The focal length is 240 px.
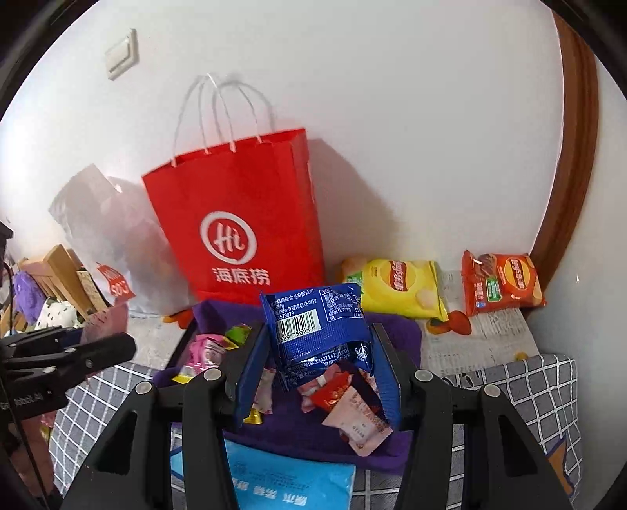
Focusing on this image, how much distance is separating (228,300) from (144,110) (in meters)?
0.387

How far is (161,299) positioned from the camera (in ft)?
1.241

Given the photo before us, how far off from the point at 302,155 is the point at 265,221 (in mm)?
92

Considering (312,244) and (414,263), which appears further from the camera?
(414,263)

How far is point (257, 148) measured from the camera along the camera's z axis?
0.739ft

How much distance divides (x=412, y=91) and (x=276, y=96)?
0.191 m

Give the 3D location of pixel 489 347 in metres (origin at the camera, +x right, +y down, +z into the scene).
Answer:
(0.269, 0.126, 0.296)

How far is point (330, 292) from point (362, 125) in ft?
0.928

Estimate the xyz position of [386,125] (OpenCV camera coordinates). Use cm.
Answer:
(9.8, -20.2, 29.2)

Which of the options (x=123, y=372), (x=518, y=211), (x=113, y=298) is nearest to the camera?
(x=123, y=372)

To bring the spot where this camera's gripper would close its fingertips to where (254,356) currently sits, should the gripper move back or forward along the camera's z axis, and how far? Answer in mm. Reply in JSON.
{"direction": "back", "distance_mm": 39}

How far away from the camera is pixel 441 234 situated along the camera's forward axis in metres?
0.392

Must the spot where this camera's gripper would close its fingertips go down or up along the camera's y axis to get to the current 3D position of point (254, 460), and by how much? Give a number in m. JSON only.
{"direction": "down", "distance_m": 0.150}

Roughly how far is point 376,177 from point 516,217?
0.956 feet

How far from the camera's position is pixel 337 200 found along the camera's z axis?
0.380 metres

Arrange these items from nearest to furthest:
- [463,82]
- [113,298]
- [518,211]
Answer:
[463,82] < [518,211] < [113,298]

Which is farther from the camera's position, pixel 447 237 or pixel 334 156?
pixel 447 237

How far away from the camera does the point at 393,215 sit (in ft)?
1.258

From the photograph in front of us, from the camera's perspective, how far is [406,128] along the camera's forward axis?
29.0cm

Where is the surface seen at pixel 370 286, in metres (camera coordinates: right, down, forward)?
(0.080, 0.030, 0.368)

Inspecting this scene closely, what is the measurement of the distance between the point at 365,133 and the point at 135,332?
0.554m

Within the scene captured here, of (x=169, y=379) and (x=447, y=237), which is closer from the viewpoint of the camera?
(x=169, y=379)

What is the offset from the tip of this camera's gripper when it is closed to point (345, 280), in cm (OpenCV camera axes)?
(4.2, -1.6, 25.2)

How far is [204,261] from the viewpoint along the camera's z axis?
13.57 inches

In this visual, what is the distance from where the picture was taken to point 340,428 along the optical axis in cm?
21.3

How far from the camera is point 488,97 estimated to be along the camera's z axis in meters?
0.226

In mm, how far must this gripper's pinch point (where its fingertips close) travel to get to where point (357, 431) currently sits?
166
